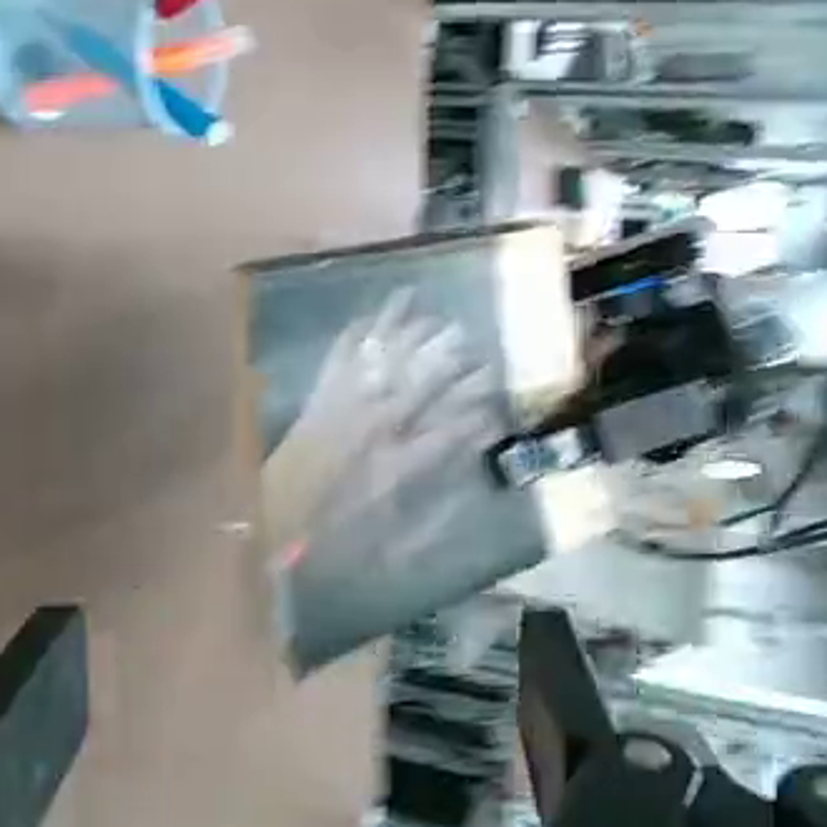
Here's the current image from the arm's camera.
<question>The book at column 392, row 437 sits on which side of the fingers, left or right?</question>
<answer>right</answer>
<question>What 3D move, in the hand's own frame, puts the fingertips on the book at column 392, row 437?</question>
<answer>1.8 cm to the right; 3.5 cm down; 28.3 cm forward</answer>
